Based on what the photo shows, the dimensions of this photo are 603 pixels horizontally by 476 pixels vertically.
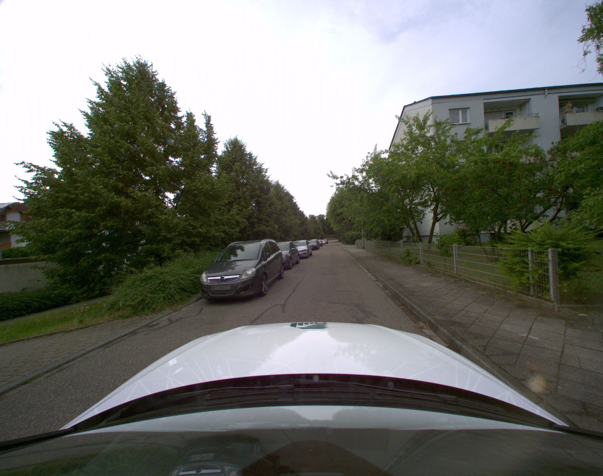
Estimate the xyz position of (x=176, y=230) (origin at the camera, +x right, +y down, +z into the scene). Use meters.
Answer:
(-4.84, -0.23, 8.47)

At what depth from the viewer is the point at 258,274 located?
612 centimetres

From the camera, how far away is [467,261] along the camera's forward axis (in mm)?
6072

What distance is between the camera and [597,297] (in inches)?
150

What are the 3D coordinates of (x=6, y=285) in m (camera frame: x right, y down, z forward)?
(-13.77, 2.20, 10.38)

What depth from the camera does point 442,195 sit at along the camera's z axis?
382 inches

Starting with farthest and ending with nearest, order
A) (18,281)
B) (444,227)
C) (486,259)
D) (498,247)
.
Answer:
1. (444,227)
2. (18,281)
3. (486,259)
4. (498,247)

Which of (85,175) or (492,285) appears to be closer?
(492,285)

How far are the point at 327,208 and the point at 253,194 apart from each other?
42.2 meters

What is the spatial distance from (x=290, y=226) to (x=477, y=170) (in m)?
15.2

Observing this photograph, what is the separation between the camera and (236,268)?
19.5ft

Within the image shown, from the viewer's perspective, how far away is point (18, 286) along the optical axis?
1079 cm

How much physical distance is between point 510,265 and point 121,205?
1090 centimetres

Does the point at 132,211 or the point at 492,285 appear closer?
the point at 492,285

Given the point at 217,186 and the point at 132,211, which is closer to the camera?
the point at 132,211

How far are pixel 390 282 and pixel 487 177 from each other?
585 centimetres

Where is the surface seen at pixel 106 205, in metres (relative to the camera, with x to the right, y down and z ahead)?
(-6.71, -1.05, 7.61)

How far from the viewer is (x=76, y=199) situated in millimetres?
7692

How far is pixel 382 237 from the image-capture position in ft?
73.2

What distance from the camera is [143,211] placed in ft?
27.2

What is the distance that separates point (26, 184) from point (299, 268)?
36.7ft

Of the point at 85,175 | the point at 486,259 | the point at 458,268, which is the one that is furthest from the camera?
the point at 85,175

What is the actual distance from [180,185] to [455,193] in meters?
11.8
